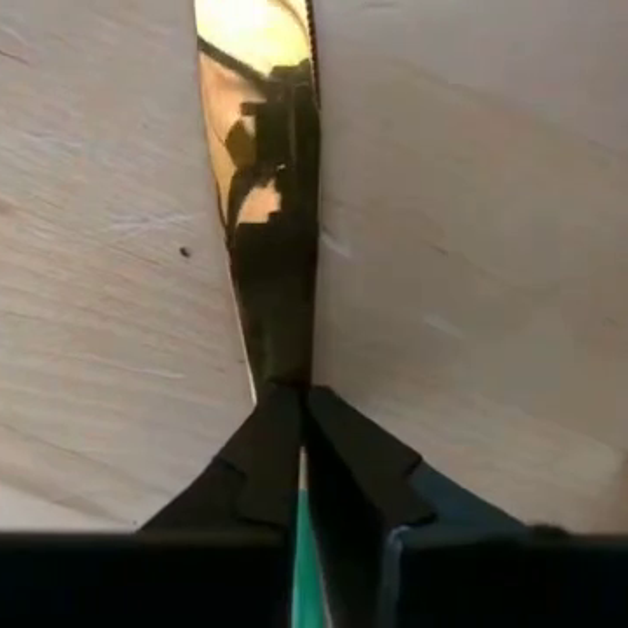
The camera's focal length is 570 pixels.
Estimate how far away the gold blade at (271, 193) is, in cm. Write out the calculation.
Real span ≈ 1.6 cm
Endpoints: (218, 197), (317, 190)
Span in the image = √((317 − 218)² + (197 − 190)²) = 99 px
Distance = focal length × real span ÷ span in the image = 570 × 1.6 ÷ 99 = 9.2 cm
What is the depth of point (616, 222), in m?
0.088
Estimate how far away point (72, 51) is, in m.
0.090
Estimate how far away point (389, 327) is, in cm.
9.7
